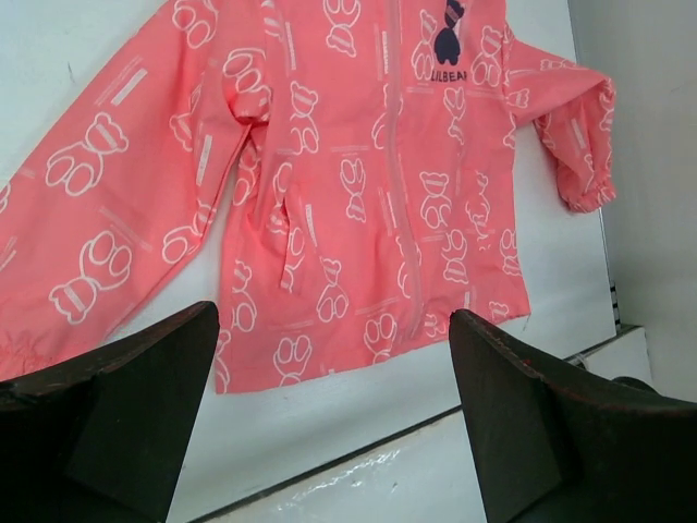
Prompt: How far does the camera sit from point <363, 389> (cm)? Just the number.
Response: 45.3

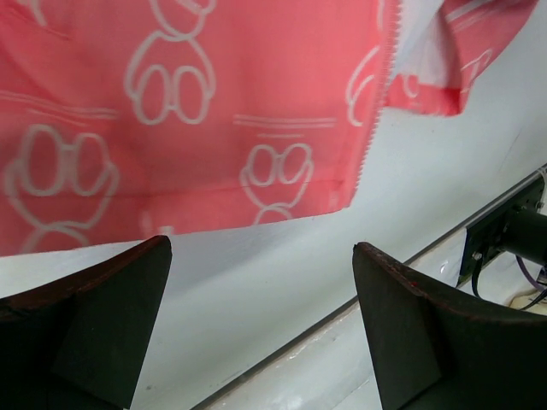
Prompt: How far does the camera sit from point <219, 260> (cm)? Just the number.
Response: 21.4

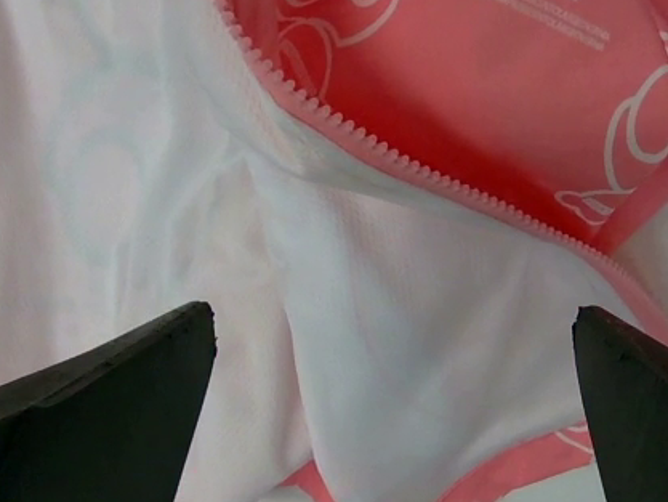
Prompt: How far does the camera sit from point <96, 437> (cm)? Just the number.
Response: 10.2

